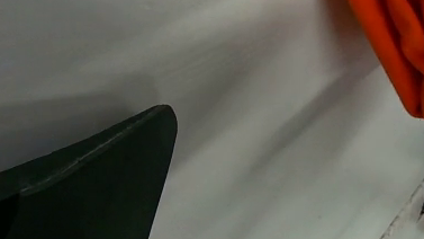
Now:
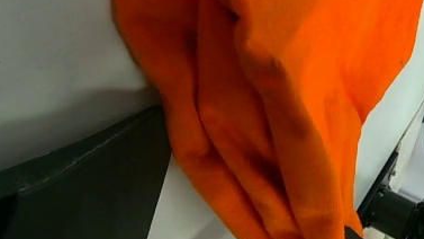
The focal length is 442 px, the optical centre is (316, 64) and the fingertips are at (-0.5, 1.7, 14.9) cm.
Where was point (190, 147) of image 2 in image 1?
out of view
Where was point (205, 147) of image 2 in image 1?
out of view
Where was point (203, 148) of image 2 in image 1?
out of view
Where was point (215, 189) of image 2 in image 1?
[366, 10]
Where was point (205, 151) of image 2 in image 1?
out of view
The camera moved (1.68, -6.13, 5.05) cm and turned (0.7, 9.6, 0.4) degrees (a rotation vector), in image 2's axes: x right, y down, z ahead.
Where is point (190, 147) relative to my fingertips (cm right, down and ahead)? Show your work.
Match in image 1: out of view, so can't triangulate
Depth ≈ 14.1 cm
Right of the camera = (x - centre x) · depth / focal length = (190 - 316) · 14.1 / 442 = -4.0 cm
Down from the camera = (y - centre y) · depth / focal length = (147 - 64) · 14.1 / 442 = 2.6 cm
From the fingertips = (right, down, depth) - fingertips = (-4.0, 2.6, 14.1) - (-0.5, 1.7, 14.9) = (-3.5, 0.9, -0.8) cm
Between the fingers? maybe
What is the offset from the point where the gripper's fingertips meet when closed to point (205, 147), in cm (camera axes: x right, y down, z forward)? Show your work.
Match in image 1: out of view, so can't triangulate
Depth ≈ 14.4 cm
Right of the camera = (x - centre x) · depth / focal length = (205 - 316) · 14.4 / 442 = -3.6 cm
Down from the camera = (y - centre y) · depth / focal length = (147 - 64) · 14.4 / 442 = 2.7 cm
From the fingertips = (right, down, depth) - fingertips = (-3.6, 2.7, 14.4) - (-0.5, 1.7, 14.9) = (-3.1, 1.0, -0.5) cm
Between the fingers? maybe
